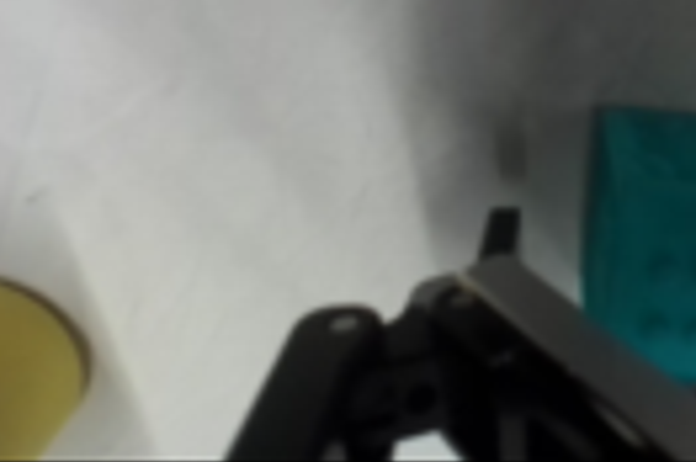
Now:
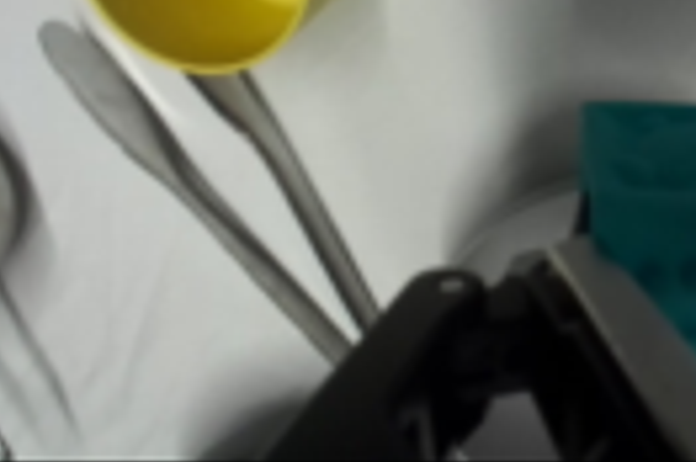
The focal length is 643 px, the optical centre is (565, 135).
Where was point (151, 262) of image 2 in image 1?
out of view
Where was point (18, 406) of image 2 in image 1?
out of view
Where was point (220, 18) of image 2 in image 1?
out of view
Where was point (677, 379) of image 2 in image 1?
on the gripper
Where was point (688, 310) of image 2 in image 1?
moved
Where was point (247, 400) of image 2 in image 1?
out of view
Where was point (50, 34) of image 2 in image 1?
out of view
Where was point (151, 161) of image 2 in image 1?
out of view
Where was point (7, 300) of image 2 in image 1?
out of view
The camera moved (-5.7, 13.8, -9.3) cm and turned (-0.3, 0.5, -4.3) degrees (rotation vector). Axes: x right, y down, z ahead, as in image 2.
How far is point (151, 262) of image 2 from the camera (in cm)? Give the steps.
Match in image 1: out of view, so can't triangulate
Depth by eye ≈ 33.6 cm
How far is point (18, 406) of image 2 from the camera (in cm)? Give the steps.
Match in image 1: out of view, so can't triangulate
Depth by eye ≈ 36.5 cm
